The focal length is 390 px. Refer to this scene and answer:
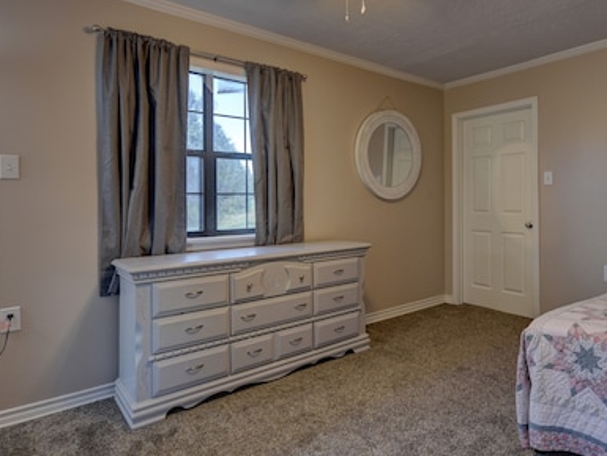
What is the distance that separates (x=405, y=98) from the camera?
12.4 feet

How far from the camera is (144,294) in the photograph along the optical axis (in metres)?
2.11

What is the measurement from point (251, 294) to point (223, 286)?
19 cm

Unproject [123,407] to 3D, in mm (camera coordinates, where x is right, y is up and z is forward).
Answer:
(-927, -933, 2207)

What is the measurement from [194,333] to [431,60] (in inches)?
114

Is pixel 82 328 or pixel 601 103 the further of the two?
pixel 601 103

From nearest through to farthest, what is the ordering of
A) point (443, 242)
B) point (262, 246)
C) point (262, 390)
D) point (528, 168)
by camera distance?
1. point (262, 390)
2. point (262, 246)
3. point (528, 168)
4. point (443, 242)

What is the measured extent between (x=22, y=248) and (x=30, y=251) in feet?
0.12

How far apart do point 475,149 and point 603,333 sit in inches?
110

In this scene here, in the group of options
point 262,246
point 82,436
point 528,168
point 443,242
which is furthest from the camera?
point 443,242

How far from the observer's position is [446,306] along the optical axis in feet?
13.2

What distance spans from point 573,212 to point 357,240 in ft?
6.01

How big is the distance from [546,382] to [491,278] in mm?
2419

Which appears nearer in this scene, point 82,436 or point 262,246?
point 82,436

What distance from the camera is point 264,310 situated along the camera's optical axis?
97.1 inches

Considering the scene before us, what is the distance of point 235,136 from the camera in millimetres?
2907

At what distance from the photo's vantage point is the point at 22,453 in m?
1.92

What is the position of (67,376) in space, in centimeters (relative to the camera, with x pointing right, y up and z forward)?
(-128, -80, 232)

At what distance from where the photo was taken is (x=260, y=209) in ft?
9.49

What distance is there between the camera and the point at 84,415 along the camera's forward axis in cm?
223

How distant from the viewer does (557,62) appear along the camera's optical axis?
3139 mm

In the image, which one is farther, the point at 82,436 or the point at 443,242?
the point at 443,242

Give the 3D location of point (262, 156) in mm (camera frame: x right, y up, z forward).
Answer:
(-284, 525, 2877)
